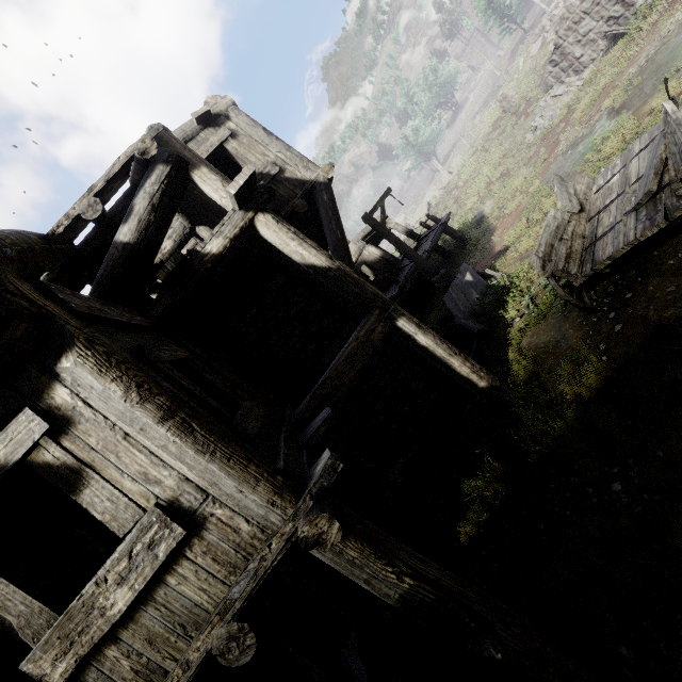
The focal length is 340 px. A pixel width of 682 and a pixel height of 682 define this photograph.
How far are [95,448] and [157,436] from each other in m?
0.49

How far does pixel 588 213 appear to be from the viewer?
5797 millimetres

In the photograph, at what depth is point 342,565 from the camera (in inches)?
108

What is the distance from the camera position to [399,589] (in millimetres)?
2734

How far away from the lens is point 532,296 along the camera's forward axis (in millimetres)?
7953

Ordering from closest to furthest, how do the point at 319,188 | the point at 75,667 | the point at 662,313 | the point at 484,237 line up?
the point at 75,667 < the point at 662,313 < the point at 319,188 < the point at 484,237

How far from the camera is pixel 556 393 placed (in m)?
5.16

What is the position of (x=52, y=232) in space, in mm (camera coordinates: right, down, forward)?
(-3903, -1465, 4617)

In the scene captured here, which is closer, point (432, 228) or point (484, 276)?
point (484, 276)

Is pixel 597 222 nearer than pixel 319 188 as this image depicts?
Yes

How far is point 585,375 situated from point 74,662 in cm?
595

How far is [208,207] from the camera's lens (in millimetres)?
7297

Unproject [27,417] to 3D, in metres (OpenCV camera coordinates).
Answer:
(-2.35, 0.57, 2.55)

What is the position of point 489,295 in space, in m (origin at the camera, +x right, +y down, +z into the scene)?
(3.90, -1.19, 8.95)

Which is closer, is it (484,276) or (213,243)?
(213,243)

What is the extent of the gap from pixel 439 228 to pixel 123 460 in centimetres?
1690

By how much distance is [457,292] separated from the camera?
36.0 feet

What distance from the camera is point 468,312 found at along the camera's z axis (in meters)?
10.2

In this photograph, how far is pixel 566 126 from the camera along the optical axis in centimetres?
1343

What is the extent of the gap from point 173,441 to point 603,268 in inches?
225

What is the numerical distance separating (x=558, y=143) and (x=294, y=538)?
16.3 m

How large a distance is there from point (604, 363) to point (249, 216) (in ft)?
17.5

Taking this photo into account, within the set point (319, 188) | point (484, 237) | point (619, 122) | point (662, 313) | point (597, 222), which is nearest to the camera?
point (662, 313)
